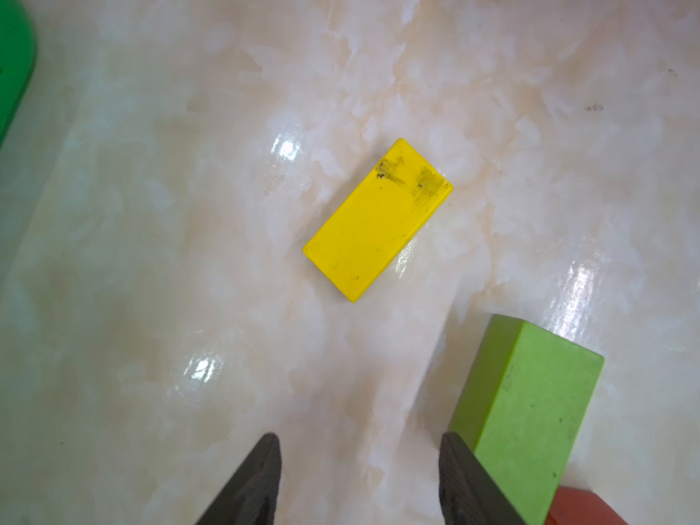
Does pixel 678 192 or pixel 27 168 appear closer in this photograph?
pixel 678 192

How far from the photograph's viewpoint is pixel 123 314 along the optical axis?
0.153 m

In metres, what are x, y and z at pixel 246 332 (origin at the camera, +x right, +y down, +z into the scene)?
(-0.046, 0.030, 0.146)

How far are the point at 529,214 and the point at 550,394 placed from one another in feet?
0.230

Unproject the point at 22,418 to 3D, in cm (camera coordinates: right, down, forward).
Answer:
(-15.2, 6.8, 15.5)

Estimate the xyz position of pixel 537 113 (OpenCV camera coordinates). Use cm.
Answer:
(8.4, -6.2, 14.0)

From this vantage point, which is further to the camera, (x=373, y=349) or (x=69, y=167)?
(x=69, y=167)

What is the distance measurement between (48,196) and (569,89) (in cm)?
24.8

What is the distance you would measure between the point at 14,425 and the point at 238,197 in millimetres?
144

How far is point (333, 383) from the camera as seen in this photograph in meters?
0.140

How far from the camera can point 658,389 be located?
12.7 cm

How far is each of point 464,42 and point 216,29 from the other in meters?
0.119

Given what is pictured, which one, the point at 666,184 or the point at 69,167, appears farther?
the point at 69,167

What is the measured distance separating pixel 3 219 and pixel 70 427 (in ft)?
0.326

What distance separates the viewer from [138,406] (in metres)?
0.149

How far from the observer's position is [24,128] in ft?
0.544

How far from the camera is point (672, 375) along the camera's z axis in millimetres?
127

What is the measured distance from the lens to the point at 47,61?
0.167 m

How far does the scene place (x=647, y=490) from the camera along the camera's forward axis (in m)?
0.125

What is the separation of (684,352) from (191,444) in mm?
214

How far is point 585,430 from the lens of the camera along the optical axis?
0.129 m
